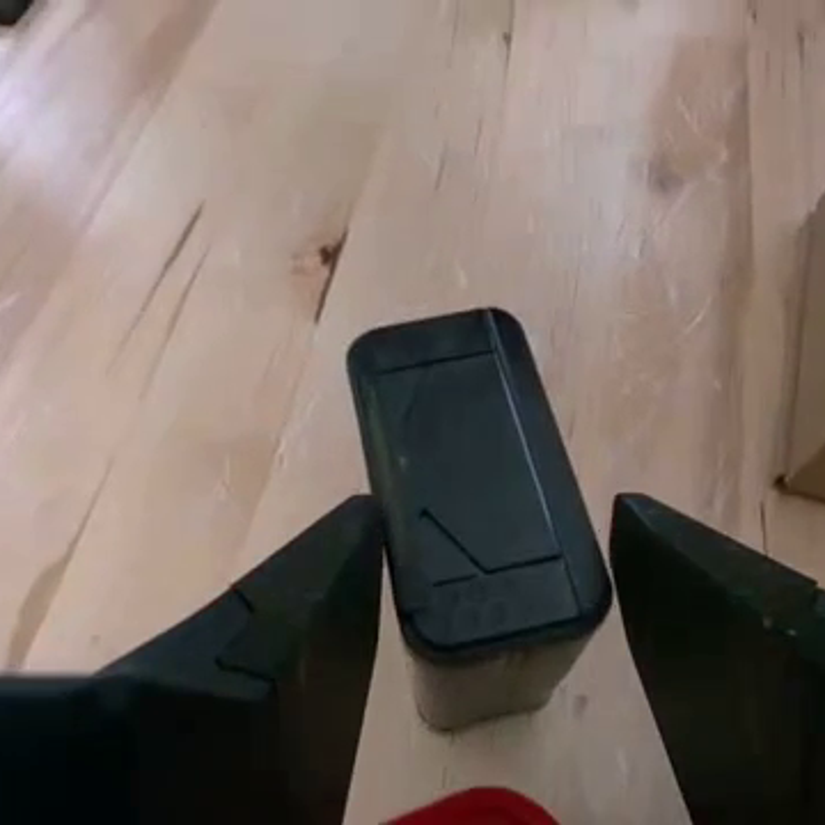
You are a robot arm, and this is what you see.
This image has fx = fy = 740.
From the fingertips, the distance to the black tin @ (468, 505) comes to 0.3in.
